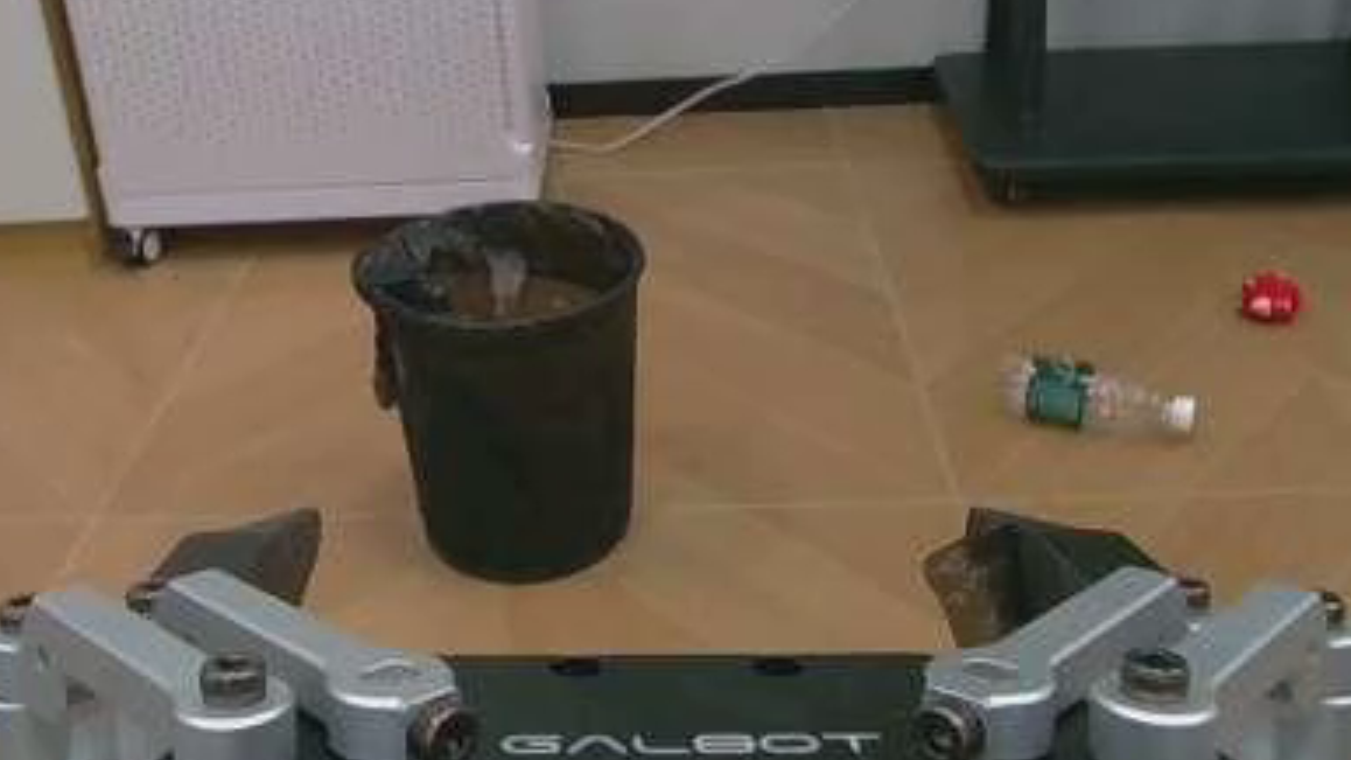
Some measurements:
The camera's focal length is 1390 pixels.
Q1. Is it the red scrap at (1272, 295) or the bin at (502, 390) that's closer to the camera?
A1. The bin.

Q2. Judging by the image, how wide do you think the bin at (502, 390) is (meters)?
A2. 0.215 meters.

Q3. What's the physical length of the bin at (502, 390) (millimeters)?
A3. 328 millimeters.

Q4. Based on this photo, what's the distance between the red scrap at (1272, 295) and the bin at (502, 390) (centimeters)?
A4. 89.8 centimeters.

